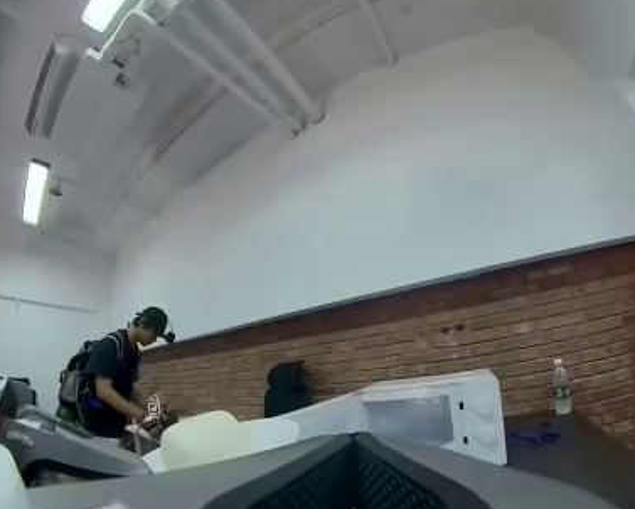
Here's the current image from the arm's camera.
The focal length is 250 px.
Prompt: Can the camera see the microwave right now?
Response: yes

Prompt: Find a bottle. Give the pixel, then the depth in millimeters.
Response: 560,388, 644 mm

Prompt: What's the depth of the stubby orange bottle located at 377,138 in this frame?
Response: stubby orange bottle not visible

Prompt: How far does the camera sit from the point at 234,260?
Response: 1908 mm

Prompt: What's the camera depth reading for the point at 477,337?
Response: 977 mm

